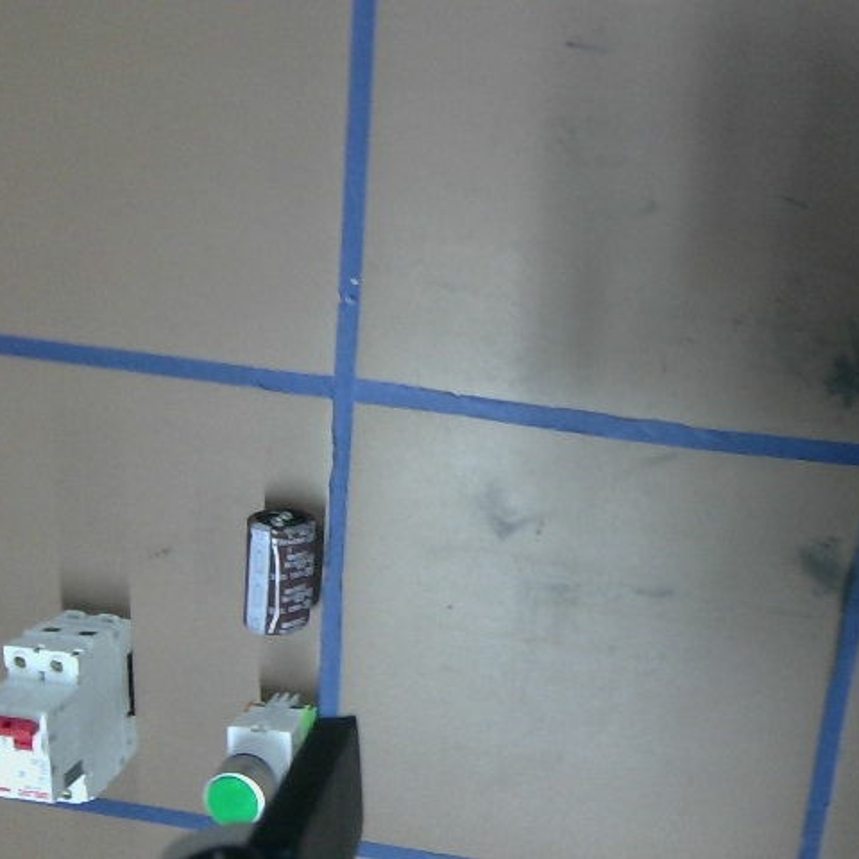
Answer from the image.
Question: Please work out how wide the capacitor at x=280, y=535 is. Roughly is fine. Tell me briefly.
Answer: In reality, the capacitor at x=280, y=535 is 3 cm wide.

Question: Work out how far the capacitor at x=280, y=535 is from the camera's viewpoint. Roughly is fine. Tell me briefly.
Answer: The capacitor at x=280, y=535 sits 37 cm from the camera.

Question: how long is the capacitor at x=280, y=535 actually, not in the image
Roughly is fine. Tell me briefly.
Answer: Tip to tip, the capacitor at x=280, y=535 measures about 6 cm.

